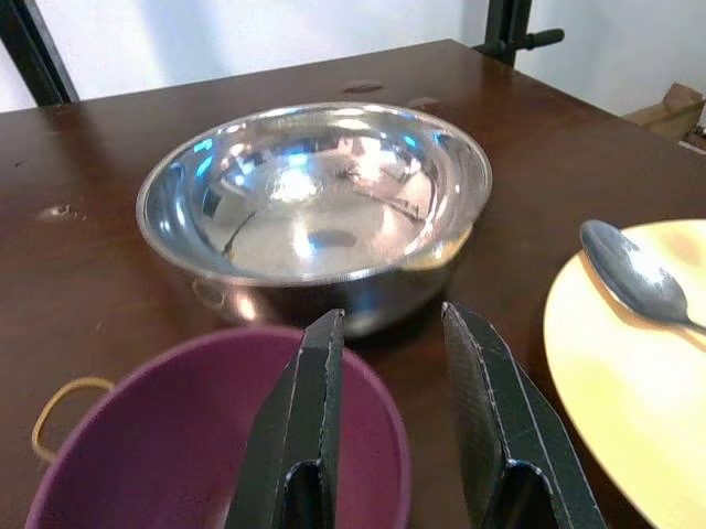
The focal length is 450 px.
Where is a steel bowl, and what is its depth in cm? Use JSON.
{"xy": [314, 211], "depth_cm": 29.6}
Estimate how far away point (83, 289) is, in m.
0.287
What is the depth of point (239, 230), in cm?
28.2
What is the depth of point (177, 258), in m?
0.201
